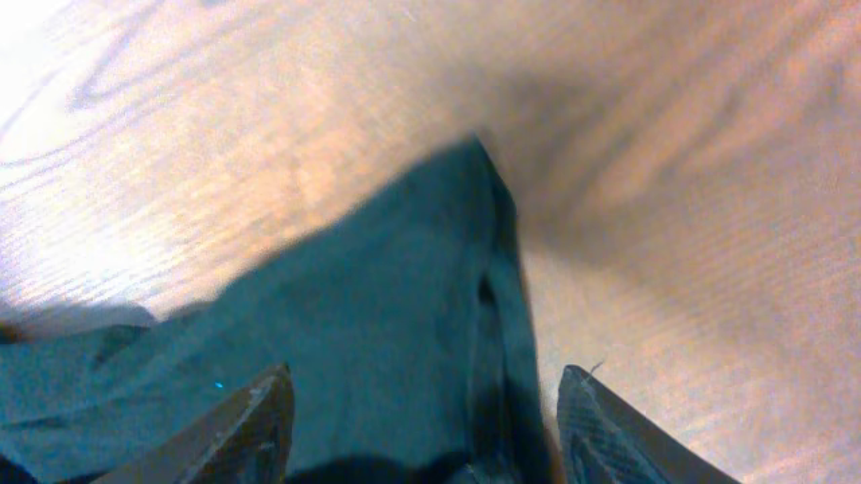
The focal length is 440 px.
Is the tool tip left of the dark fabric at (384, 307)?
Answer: No
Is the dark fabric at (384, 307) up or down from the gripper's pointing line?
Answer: Down
